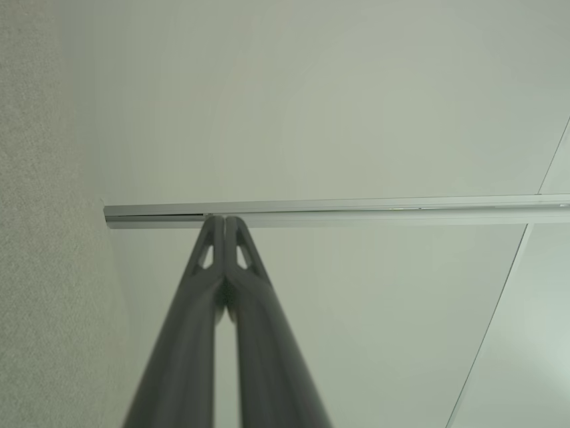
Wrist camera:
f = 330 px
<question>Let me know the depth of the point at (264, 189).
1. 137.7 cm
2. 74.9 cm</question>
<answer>2</answer>
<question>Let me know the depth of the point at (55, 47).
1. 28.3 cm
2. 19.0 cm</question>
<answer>1</answer>
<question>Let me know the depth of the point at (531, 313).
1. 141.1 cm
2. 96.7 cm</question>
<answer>2</answer>
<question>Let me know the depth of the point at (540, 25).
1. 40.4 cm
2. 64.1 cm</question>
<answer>2</answer>
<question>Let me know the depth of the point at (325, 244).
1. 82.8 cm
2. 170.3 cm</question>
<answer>1</answer>
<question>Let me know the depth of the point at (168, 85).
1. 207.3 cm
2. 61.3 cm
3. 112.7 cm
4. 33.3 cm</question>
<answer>2</answer>
